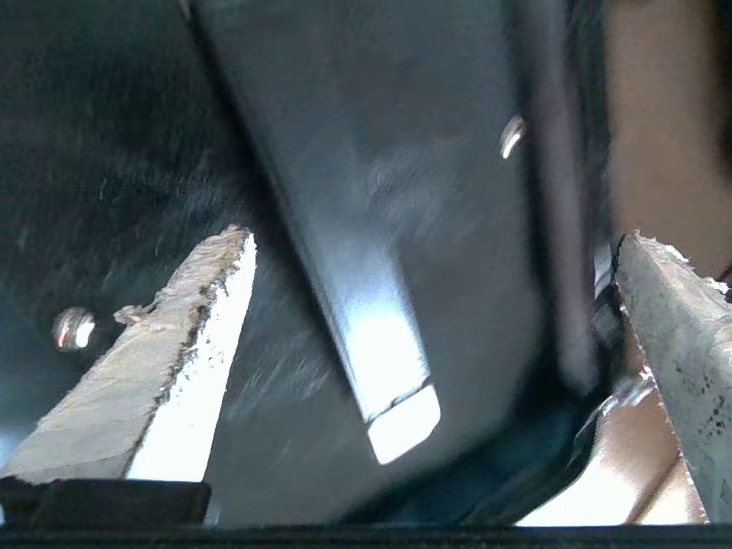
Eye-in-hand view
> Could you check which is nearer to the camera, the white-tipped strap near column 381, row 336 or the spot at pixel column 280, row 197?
spot at pixel column 280, row 197
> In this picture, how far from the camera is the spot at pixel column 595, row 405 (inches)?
19.3
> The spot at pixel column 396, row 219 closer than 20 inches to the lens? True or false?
true
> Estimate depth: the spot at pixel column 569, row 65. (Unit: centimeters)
34.6
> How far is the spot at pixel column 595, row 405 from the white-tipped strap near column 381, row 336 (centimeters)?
27.5
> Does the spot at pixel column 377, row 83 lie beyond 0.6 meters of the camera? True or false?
false
